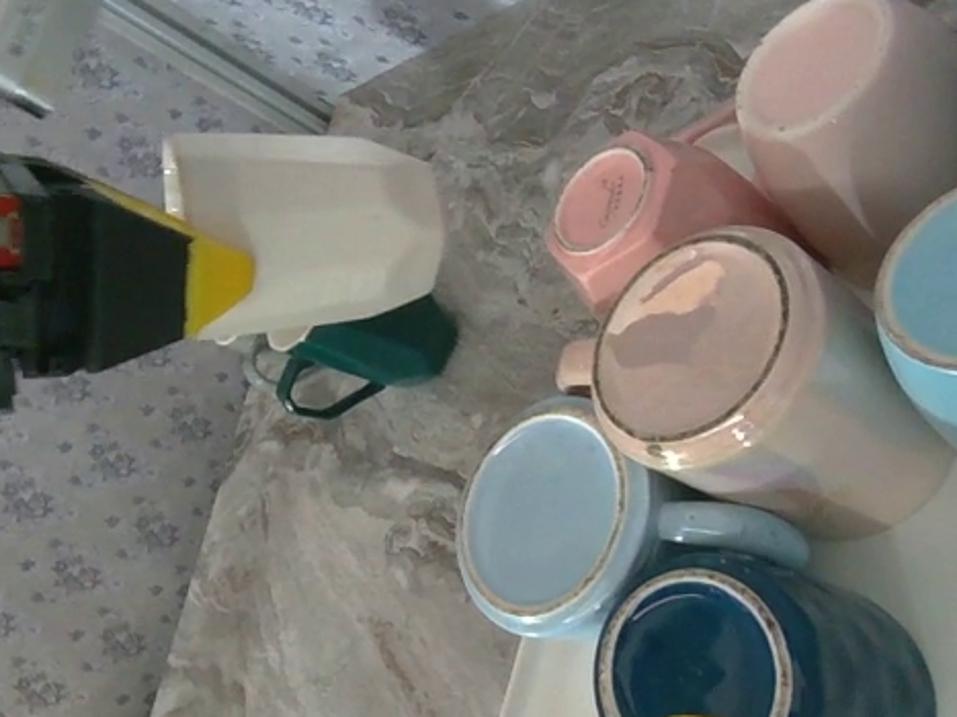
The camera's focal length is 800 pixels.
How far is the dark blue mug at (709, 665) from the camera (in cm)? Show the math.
Actual size: about 11.4 cm
Edges: (594, 671), (921, 656)
Size in pixels = sqrt((921 - 594)^2 + (671 - 656)^2) = 327 px
Depth = focal length * actual size / size in pixels = 800 * 11.4 / 327 = 27.9 cm
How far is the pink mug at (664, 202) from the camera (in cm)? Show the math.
Actual size: about 7.7 cm
Edges: (549, 250), (737, 173)
Size in pixels = sqrt((737 - 549)^2 + (250 - 173)^2) = 203 px
Depth = focal length * actual size / size in pixels = 800 * 7.7 / 203 = 30.3 cm
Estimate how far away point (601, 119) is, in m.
0.504
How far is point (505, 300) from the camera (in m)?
0.530
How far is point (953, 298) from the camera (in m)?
0.213
